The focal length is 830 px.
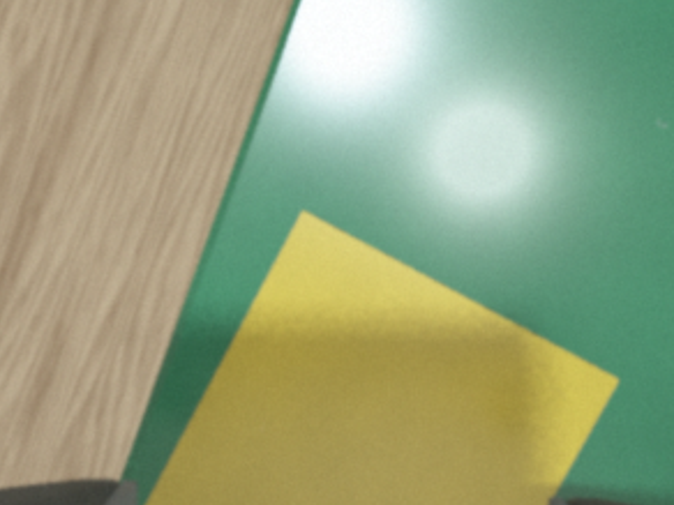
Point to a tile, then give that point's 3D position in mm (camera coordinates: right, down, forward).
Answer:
[375,441], at (7, 35, 155)

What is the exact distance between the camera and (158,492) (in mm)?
155

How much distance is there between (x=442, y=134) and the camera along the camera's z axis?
6.02 inches

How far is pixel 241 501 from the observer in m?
0.156

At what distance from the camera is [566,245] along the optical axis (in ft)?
0.507

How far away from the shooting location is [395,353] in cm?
15.3
